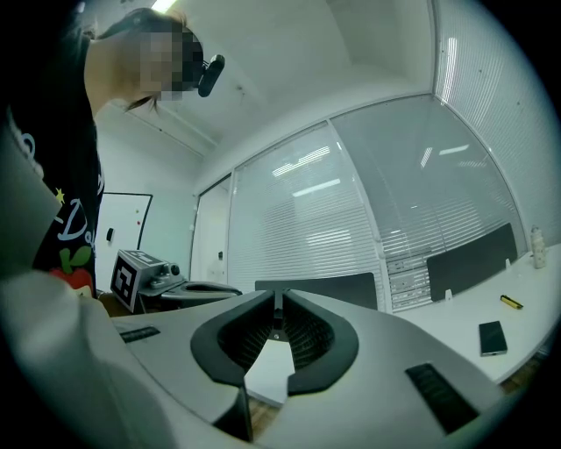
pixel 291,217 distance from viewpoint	100.4 centimetres
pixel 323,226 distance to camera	85.1 centimetres
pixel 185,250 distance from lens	165.2 centimetres
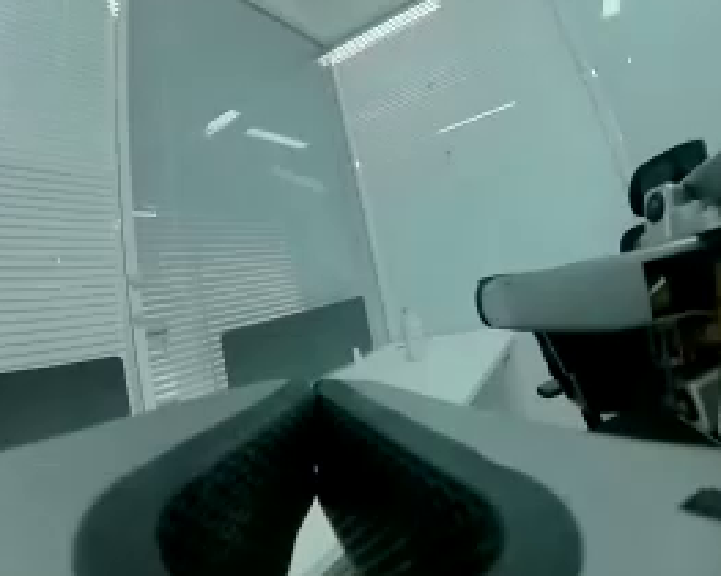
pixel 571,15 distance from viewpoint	145.4 centimetres
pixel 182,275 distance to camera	108.1 centimetres
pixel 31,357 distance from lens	72.6 centimetres
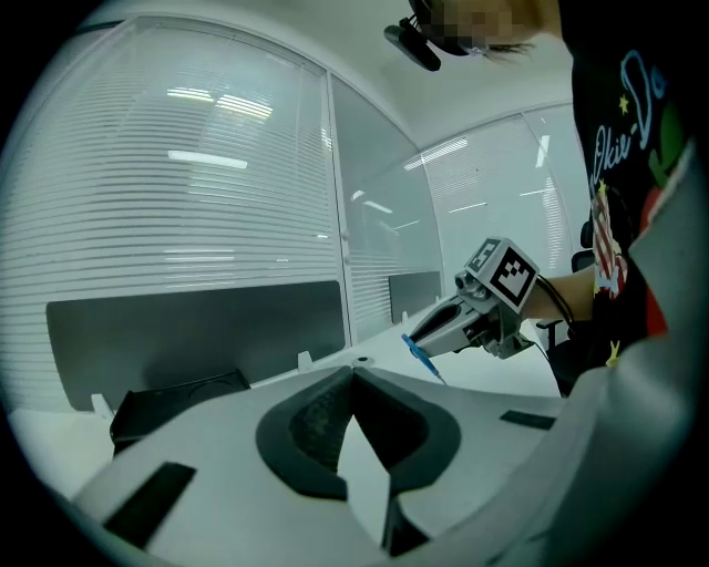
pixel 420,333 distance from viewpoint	22.9 centimetres
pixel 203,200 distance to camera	31.4 centimetres
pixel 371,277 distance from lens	71.4 centimetres
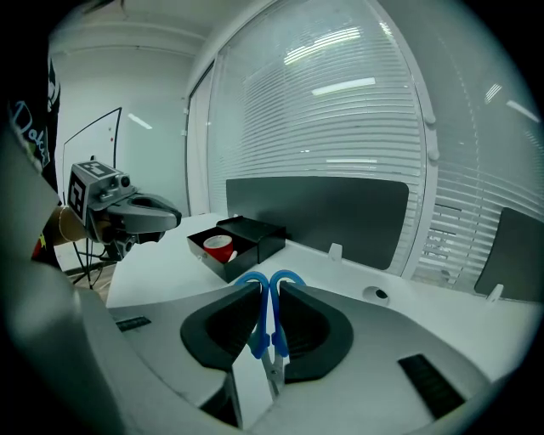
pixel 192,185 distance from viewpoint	165.3 centimetres
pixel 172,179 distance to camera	147.4 centimetres
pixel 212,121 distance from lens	84.0 centimetres
